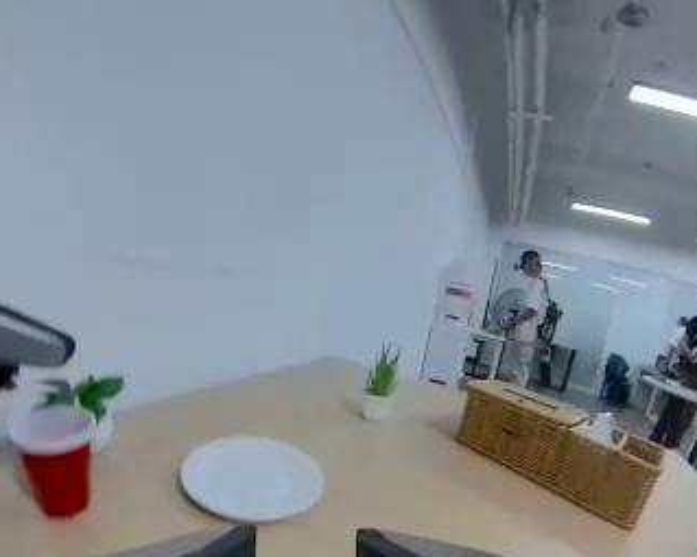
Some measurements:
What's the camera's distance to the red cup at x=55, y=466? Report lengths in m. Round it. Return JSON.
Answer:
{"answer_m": 0.17}
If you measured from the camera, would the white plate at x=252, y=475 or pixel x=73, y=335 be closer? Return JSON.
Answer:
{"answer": "white plate at x=252, y=475"}
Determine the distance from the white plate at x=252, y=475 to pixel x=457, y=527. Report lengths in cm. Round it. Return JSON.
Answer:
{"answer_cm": 23}
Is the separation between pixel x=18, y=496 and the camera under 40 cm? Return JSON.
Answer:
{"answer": true}
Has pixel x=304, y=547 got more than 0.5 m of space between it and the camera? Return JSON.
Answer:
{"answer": false}
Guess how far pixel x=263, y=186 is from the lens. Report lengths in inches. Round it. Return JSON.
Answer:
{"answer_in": 29}
